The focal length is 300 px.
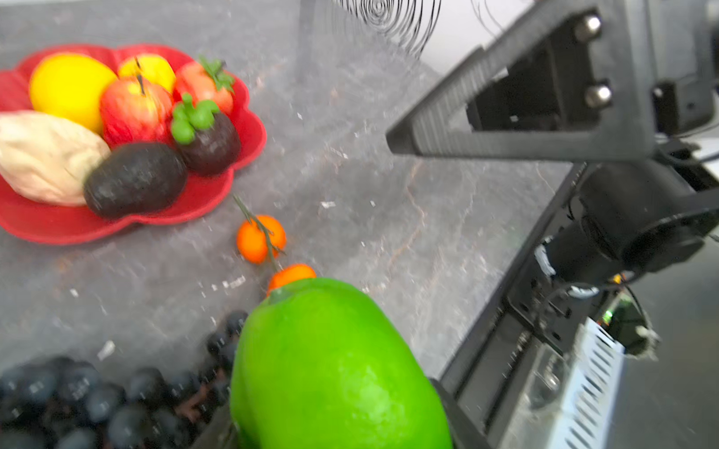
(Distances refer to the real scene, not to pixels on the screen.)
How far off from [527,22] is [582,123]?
0.040 meters

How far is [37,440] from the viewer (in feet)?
0.444

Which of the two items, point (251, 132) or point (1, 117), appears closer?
point (1, 117)

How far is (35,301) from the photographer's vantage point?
0.209 metres

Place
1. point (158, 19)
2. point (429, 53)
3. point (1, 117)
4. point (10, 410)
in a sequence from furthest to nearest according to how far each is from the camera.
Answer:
point (429, 53)
point (158, 19)
point (1, 117)
point (10, 410)

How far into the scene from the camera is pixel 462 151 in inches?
4.80

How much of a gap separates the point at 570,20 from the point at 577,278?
302mm

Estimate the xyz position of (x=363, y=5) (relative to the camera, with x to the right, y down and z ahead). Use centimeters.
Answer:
(0.7, -49.1, 71.1)

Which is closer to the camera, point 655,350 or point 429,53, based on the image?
point 655,350

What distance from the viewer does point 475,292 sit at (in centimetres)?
32.3

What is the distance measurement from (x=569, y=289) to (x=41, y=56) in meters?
0.593

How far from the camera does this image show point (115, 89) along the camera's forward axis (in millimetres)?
252

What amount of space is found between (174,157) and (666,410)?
19.87 inches

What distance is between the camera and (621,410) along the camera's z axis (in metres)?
0.287

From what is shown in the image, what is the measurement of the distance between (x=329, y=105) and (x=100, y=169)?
300mm

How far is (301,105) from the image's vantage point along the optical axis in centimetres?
42.7

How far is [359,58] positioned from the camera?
1.818 feet

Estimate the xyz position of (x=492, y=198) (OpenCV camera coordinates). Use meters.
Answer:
(0.180, -0.034, 0.420)

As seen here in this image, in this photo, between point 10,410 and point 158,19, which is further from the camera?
point 158,19

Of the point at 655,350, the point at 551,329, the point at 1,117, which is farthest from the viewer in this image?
the point at 655,350

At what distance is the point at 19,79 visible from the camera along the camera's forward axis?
262 mm

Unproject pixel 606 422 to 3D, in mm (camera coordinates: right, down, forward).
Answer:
(216, 162, 277)

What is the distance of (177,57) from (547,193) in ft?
1.734
